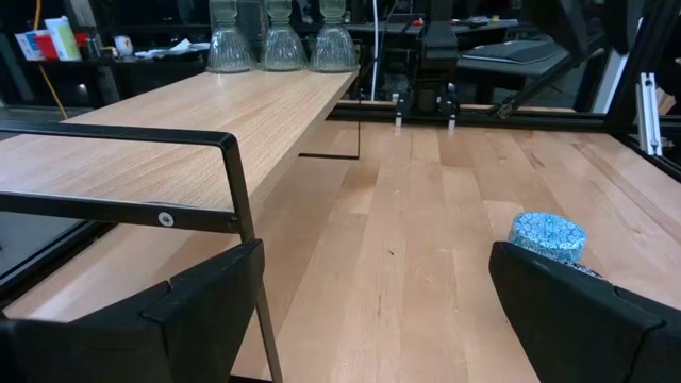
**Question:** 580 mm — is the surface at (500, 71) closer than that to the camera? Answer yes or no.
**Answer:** no

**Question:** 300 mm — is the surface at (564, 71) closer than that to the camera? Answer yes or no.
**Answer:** no

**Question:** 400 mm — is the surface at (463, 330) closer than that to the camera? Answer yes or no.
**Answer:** yes

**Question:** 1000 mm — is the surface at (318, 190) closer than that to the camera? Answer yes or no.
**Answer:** yes

